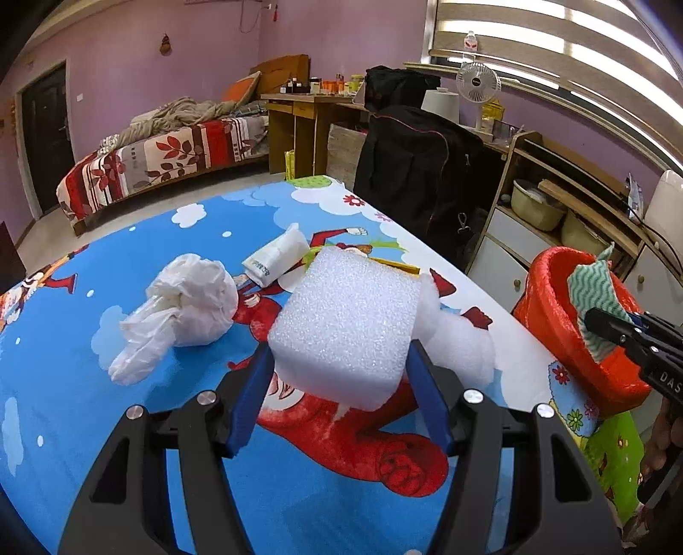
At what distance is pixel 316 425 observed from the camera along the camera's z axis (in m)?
0.158

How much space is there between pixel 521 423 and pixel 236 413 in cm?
9.5

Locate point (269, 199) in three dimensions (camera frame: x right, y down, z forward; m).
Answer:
(-0.114, -0.132, 0.401)

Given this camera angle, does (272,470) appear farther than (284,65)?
No

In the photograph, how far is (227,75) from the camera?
7.691 ft

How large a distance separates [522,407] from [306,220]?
1.106ft

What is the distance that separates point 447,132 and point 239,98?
2606mm

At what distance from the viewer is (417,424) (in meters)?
0.160

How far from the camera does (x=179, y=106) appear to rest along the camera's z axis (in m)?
1.958

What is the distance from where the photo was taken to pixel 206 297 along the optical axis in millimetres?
171

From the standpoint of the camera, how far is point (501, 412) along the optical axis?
64 millimetres

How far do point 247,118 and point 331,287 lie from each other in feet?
7.414

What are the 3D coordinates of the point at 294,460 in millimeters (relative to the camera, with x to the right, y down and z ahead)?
(-29, 115, 138)

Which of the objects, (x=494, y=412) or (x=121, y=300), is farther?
(x=121, y=300)

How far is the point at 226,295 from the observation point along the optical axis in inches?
7.47

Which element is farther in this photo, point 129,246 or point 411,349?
point 129,246

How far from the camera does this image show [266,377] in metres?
0.102

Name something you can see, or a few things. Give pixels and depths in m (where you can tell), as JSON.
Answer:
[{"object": "cartoon-print table", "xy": [64, 384]}, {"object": "crumpled white plastic bag", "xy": [188, 307], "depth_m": 0.168}, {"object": "bed", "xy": [162, 158], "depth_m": 1.498}, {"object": "white foam block", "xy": [346, 325], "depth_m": 0.115}, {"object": "cloth", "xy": [593, 294]}, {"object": "white packet", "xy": [278, 256], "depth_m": 0.247}]
